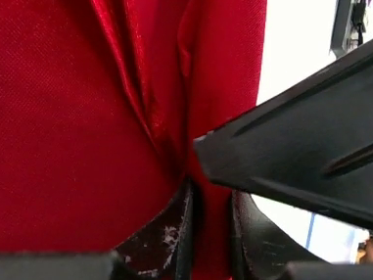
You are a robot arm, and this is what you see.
Estimate how far from the lens the napkin @ (23, 66) is. I need it in cm. Roughly is fine. Tell me briefly.
Roughly 9 cm from the viewpoint.
What is the true 3D distance from point (27, 243) to point (271, 2), in cm? Roughly is fine. Answer in a sentence.
I'd say 17 cm.
Straight-line distance, the napkin @ (23, 66) to point (287, 238), in cm? Roughly is fine. Tell me briefly.
Just about 8 cm.
